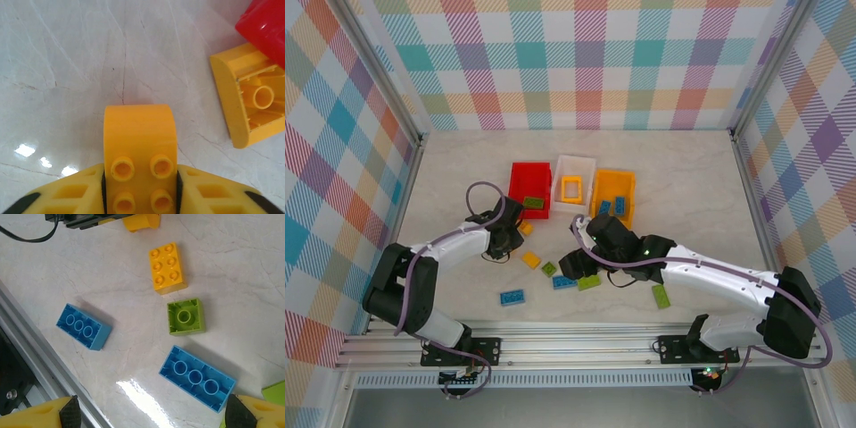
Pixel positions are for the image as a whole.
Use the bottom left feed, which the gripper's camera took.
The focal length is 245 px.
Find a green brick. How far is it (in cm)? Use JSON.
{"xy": [185, 317], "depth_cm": 24.1}
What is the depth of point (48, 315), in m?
0.342
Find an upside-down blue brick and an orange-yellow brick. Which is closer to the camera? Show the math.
Upside-down blue brick: at (196, 378), depth ≈ 22.1 cm
Orange-yellow brick: at (168, 267), depth ≈ 25.7 cm
Compare the depths: 22.1 < 25.7
Answer: upside-down blue brick
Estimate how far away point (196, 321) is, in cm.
23.4
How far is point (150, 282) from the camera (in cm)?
28.4
